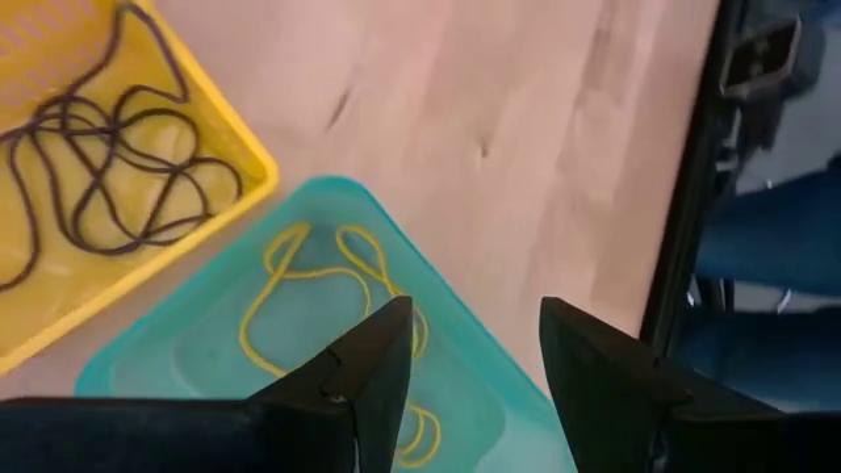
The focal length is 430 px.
If the photo were mistakenly rotated 180 degrees and then flipped top-to-bottom, which side of centre would the teal basket seen at (176, 356) be on, right or left?
A. right
B. left
Answer:
A
After a vertical flip (top swapped with bottom), which half of the image would the part of the yellow basket seen at (54, 30) be in, left or right?
A. left
B. right
Answer:
A
